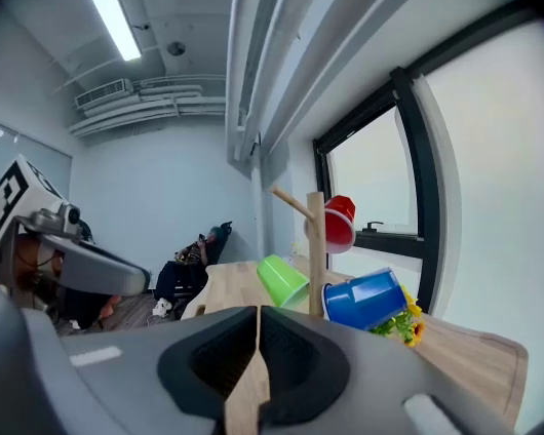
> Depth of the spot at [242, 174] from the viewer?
About 2.36 m.
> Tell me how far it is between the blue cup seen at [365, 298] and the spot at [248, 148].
Close to 2.03 m.
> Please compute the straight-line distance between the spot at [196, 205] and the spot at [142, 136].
That's roughly 1.55 m.
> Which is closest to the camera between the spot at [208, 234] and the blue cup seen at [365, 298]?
The blue cup seen at [365, 298] sits closer.
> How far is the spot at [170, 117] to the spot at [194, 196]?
Best guess: 1.48 m.
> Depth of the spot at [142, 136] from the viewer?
Approximately 1.91 m.
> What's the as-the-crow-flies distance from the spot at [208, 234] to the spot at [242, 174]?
Close to 1.05 m.
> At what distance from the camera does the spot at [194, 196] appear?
Looks like 2.12 m.
